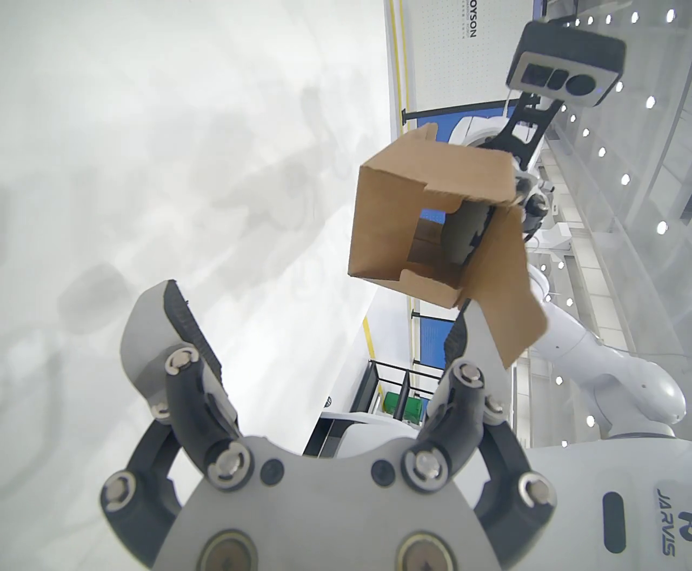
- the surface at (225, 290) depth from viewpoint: 206 mm
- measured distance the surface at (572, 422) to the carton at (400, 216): 5645 mm
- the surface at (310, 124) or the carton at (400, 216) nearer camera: the carton at (400, 216)
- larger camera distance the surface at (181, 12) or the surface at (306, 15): the surface at (306, 15)
